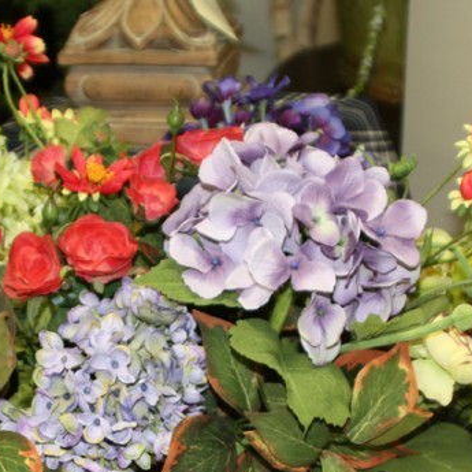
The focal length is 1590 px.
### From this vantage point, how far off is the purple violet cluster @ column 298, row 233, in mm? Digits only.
1000

